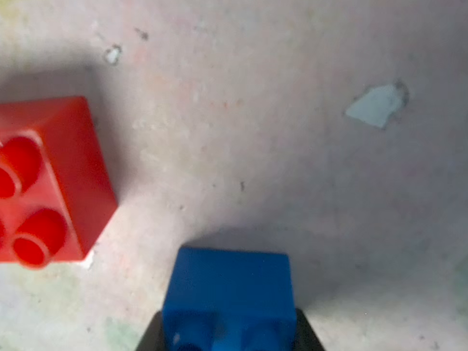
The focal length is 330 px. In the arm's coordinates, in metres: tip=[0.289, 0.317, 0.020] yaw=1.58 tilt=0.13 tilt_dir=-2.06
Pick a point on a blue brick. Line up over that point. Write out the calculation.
Blue brick: pixel (229, 294)
Going straight down, the gripper lands at: (222, 321)
Error right in the image ≈ 0.002 m
Error up in the image ≈ 0.019 m
Image right, in the arm's axes = (cos(yaw), sin(yaw)) = (cos(1.58), sin(1.58)) = (-0.009, 1.000)
Image up, in the arm's axes = (-sin(yaw), cos(yaw)) = (-1.000, -0.009)
Move = error right × image right + error up × image up = 0.002 × (-0.009, 1.000) + 0.019 × (-1.000, -0.009) = (-0.019, 0.002) m
Goal = tip + move = (0.289, 0.317) + (-0.019, 0.002) = (0.270, 0.319) m
Length of the move = √((-0.019)² + 0.002²) = 0.019 m
Lined up before the move (within 0.02 m)? 0.019 < 0.02, so yes
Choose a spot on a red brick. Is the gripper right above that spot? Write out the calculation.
Red brick: pixel (12, 182)
Going straight down, the gripper lands at: (222, 321)
Error right in the image ≈ -0.044 m
Error up in the image ≈ 0.048 m
Image right, in the arm's axes = (cos(yaw), sin(yaw)) = (cos(1.58), sin(1.58)) = (-0.009, 1.000)
Image up, in the arm's axes = (-sin(yaw), cos(yaw)) = (-1.000, -0.009)
Move = error right × image right + error up × image up = -0.044 × (-0.009, 1.000) + 0.048 × (-1.000, -0.009) = (-0.048, -0.044) m
Goal = tip + move = (0.289, 0.317) + (-0.048, -0.044) = (0.241, 0.273) m
Length of the move = √((-0.048)² + (-0.044)²) = 0.065 m
Lined up (within 0.02 m)? 0.065 ≥ 0.02, so no
